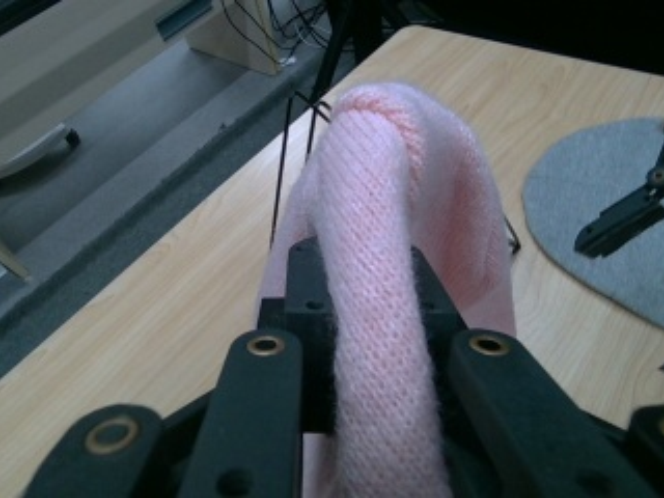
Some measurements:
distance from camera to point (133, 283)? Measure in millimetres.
approx. 486 millimetres
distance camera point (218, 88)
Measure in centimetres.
approx. 175.4 centimetres
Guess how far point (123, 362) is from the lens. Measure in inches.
approx. 16.9 inches
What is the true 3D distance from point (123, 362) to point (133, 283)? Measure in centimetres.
approx. 9.4 centimetres
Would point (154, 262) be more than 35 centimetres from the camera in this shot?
yes
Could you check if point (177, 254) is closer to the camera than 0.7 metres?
yes
